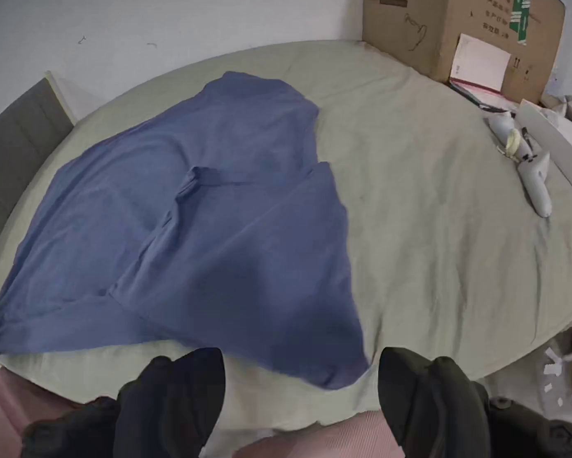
pixel (361, 155) depth beyond pixel (408, 253) ... 83 millimetres
pixel (281, 149) depth (from camera) ... 286 millimetres
sensor-to-pixel (320, 78) distance ... 445 millimetres
range to pixel (394, 97) ... 371 millimetres
pixel (157, 125)–pixel (361, 155) distance ... 408 millimetres
measured depth of pixel (402, 130) ... 298 millimetres
lens-to-pixel (157, 125) distance ... 416 millimetres
